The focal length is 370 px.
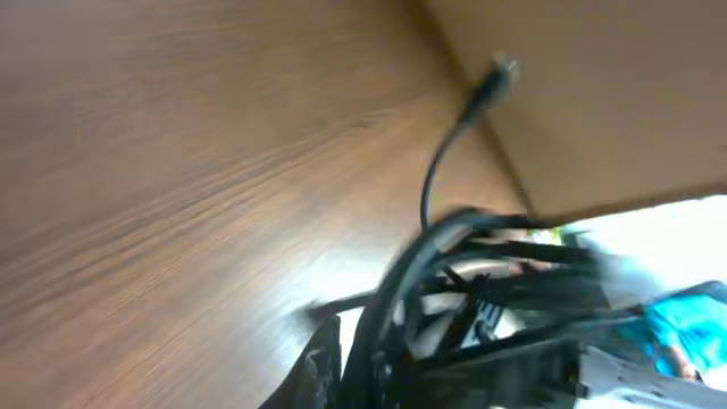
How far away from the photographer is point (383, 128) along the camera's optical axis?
568 mm

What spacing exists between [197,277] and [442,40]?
0.729 metres

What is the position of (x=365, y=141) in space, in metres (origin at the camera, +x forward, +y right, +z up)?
(0.529, 0.001, 0.091)

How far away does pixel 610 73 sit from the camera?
69.9 centimetres

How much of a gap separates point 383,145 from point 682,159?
59.7 centimetres

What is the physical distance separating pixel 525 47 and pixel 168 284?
78.2cm

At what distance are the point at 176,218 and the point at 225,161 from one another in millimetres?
77

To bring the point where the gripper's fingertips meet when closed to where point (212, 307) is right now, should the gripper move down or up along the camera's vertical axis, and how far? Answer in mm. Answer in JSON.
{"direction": "down", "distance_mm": 56}

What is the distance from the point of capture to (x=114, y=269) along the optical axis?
0.280 meters

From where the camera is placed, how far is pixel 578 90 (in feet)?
2.435

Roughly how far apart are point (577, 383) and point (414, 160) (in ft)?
1.204

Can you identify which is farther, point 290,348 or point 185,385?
point 290,348

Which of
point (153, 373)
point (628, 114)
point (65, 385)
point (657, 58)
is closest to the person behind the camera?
point (65, 385)

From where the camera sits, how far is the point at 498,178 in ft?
2.643

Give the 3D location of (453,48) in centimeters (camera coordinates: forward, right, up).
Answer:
(84.1, 20.5, 35.9)

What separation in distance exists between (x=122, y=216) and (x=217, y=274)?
9.0 centimetres

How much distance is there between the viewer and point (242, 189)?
1.228 feet

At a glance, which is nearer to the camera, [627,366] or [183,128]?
[183,128]

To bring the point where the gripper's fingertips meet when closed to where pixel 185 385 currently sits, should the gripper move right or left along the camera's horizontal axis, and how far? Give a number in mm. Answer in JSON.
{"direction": "left", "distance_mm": 141}

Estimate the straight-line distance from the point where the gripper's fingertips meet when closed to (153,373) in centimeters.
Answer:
26.0

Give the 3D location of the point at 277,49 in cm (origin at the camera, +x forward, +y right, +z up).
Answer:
(46.5, -10.9, 19.7)

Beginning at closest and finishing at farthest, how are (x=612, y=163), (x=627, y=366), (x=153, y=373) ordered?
(x=153, y=373), (x=627, y=366), (x=612, y=163)

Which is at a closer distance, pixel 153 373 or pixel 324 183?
pixel 153 373

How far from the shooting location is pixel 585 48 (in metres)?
0.705

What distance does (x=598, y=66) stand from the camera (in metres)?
0.706

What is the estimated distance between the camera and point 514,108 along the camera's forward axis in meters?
0.828

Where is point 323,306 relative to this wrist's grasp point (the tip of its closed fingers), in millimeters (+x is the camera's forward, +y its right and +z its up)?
(305, -44, -76)
